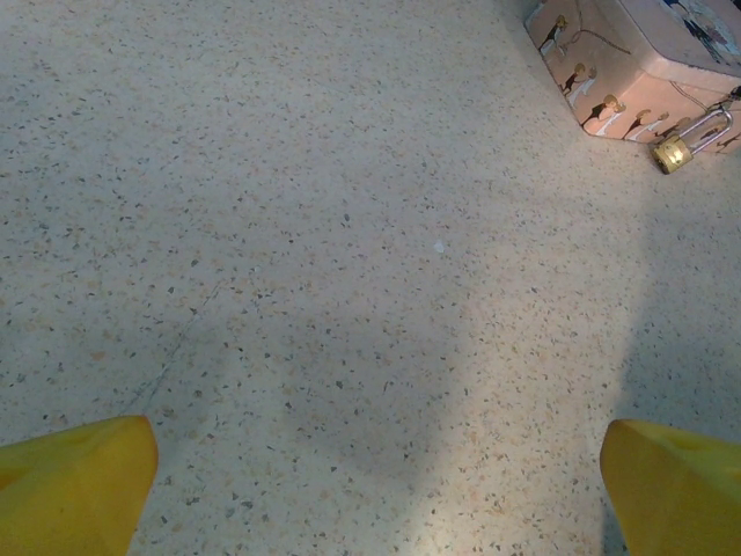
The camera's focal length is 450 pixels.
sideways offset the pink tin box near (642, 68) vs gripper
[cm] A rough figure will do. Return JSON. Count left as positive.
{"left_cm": -22}
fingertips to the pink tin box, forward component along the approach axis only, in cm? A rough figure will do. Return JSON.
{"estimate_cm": 35}
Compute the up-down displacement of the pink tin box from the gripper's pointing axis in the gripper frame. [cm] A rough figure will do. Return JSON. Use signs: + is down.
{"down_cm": -6}
